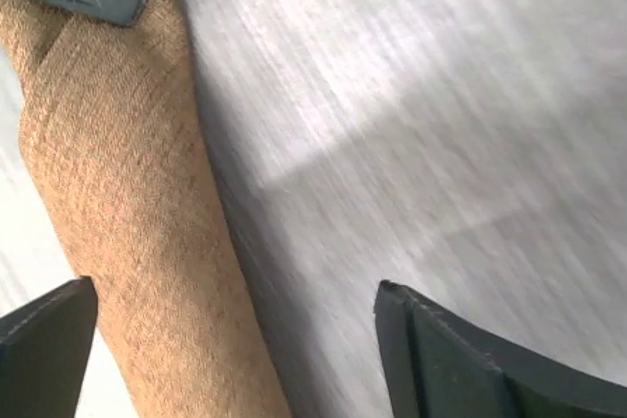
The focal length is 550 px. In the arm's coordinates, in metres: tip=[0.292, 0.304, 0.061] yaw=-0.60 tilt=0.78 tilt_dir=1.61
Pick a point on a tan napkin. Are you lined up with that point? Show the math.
Tan napkin: pixel (111, 141)
Going straight down, the gripper lands at: (308, 252)
Error right in the image ≈ -0.055 m
Error up in the image ≈ 0.038 m
Image right, in the arm's axes = (cos(yaw), sin(yaw)) = (cos(-0.60), sin(-0.60)) = (0.825, -0.565)
Image up, in the arm's axes = (-sin(yaw), cos(yaw)) = (0.565, 0.825)
Move = error right × image right + error up × image up = -0.055 × (0.825, -0.565) + 0.038 × (0.565, 0.825) = (-0.024, 0.062) m
New position = tip + move = (0.292, 0.304) + (-0.024, 0.062) = (0.268, 0.366) m
Length of the move = √((-0.024)² + 0.062²) = 0.066 m
Lined up (within 0.02 m)? 0.066 ≥ 0.02, so no
